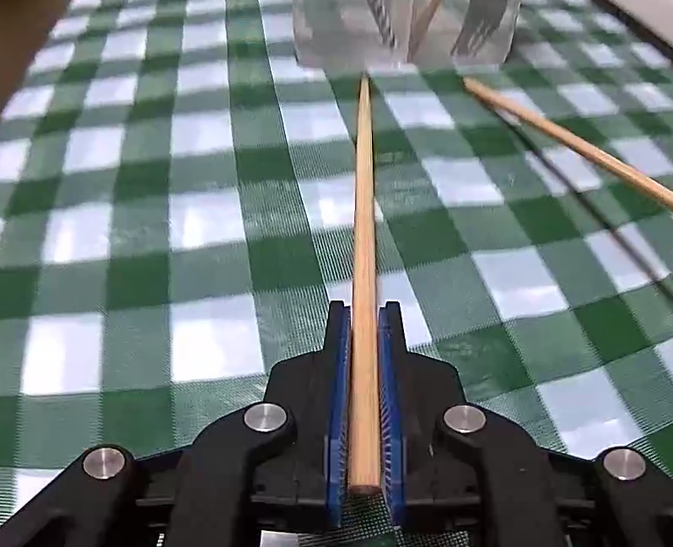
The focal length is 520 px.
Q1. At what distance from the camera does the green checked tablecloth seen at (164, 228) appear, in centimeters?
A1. about 20.7 cm

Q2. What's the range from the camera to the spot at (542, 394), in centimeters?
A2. about 16.0 cm

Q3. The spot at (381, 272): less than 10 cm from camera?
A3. nope

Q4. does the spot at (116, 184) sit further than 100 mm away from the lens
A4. yep

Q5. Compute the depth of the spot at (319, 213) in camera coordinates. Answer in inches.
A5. about 8.5 in

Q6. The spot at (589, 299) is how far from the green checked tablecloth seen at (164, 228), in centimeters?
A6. about 17.4 cm

